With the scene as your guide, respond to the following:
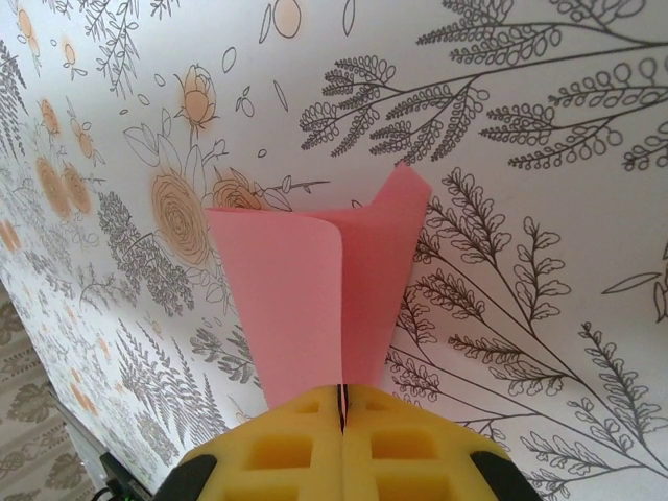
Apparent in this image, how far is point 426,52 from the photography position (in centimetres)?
8.0

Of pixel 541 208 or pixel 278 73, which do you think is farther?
pixel 278 73

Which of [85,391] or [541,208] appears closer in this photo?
[541,208]

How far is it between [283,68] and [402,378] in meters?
0.09

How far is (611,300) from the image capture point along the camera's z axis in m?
0.08

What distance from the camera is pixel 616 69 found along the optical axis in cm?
6.3

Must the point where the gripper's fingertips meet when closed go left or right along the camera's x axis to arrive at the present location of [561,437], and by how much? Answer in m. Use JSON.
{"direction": "right", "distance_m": 0.050}

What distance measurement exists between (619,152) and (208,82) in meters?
0.11

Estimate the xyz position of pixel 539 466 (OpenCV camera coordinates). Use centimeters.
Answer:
(5.0, 5.4, 10.0)

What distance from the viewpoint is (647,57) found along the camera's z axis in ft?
0.20

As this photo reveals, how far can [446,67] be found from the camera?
79 mm

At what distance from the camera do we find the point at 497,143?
0.257ft

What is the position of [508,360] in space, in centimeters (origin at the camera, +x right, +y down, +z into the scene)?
(4.0, 2.6, 9.4)

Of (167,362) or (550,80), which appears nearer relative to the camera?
(550,80)

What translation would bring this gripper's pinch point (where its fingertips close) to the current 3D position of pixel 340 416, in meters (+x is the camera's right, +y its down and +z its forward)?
(-0.001, -0.005, -0.018)

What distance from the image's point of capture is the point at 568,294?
0.08m

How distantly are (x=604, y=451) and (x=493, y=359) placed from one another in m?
0.03

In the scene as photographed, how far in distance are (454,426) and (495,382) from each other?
0.03m

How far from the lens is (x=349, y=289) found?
10.0cm

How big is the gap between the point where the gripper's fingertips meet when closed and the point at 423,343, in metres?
0.03

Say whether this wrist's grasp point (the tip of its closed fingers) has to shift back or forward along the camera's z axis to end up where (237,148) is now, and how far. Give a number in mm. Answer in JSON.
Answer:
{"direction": "forward", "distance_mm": 34}

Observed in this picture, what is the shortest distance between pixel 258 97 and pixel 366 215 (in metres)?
0.05

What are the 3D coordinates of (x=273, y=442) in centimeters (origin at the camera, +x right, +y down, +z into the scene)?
(-1.1, 3.4, 7.1)

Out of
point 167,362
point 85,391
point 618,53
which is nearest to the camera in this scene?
point 618,53

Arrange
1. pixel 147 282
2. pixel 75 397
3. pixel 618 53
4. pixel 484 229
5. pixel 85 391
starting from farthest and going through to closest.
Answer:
1. pixel 75 397
2. pixel 85 391
3. pixel 147 282
4. pixel 484 229
5. pixel 618 53

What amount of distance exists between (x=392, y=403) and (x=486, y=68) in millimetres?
66

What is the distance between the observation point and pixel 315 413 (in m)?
0.08
